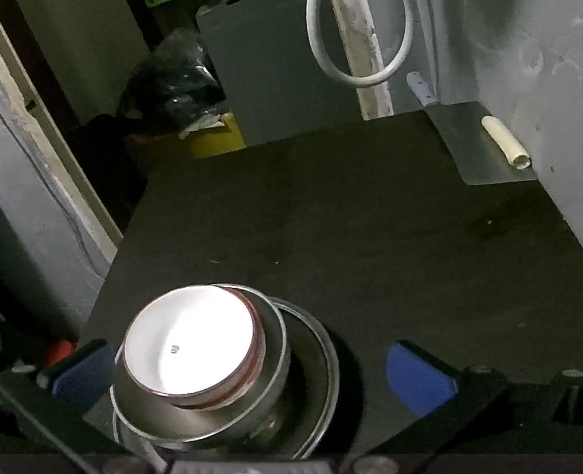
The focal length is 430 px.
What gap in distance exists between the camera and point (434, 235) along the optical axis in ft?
1.221

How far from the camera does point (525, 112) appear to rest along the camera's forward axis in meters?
0.382

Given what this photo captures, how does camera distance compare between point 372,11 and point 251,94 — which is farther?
point 251,94

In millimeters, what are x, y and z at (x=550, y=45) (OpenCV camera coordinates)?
(219, -157, 281)

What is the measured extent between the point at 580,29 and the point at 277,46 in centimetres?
97.0

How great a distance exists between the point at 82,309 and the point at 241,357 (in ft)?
3.790

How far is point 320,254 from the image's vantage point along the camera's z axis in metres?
0.395

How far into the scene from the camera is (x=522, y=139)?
0.408 metres

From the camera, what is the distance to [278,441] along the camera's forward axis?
246mm

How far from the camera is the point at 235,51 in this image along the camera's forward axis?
1098 millimetres

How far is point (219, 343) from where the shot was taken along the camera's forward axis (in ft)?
0.832

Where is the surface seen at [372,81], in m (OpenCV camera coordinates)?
(0.140, -0.261, 0.679)

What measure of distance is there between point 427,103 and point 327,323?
35.1 cm

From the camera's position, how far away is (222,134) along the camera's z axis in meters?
1.743

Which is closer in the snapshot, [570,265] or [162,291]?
[570,265]

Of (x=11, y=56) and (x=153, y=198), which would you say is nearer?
(x=153, y=198)

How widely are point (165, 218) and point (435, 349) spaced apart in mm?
364

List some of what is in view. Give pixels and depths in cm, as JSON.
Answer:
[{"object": "flat metal blade", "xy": [470, 151], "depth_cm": 44.0}, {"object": "white bowl", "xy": [187, 342], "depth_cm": 25.7}, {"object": "pale handle", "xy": [504, 143], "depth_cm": 41.5}]
